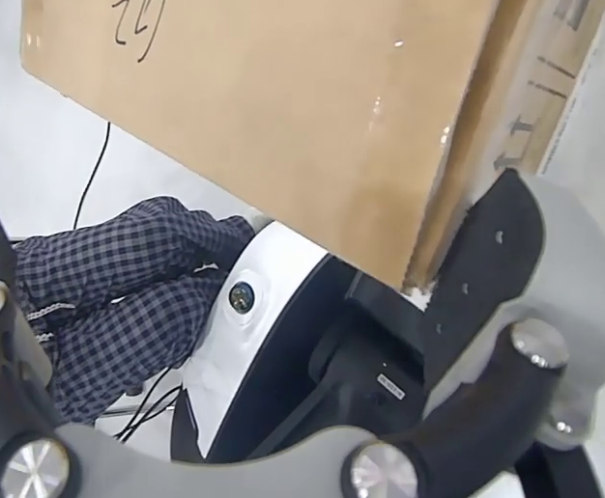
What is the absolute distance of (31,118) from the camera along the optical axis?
2.02 m

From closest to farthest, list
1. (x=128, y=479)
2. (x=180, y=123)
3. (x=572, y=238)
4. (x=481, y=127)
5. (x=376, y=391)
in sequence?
(x=128, y=479) → (x=572, y=238) → (x=481, y=127) → (x=180, y=123) → (x=376, y=391)

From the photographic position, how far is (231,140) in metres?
0.16

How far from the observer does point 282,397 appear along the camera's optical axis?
813mm

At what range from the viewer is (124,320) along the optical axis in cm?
79.2

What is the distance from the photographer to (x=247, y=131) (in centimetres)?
15.3

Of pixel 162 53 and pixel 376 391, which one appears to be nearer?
pixel 162 53

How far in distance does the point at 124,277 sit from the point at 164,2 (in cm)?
70.3

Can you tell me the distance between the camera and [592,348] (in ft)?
0.27

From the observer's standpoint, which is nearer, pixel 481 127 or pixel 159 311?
pixel 481 127

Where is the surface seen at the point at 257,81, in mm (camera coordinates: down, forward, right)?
(-55, 145, -15)

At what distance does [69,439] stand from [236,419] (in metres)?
0.77

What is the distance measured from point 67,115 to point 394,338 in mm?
1708

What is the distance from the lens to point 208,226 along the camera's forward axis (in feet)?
2.97

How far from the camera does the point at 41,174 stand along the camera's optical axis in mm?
1999

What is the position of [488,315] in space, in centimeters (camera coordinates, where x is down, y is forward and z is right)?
(1.1, 8.5, 3.1)
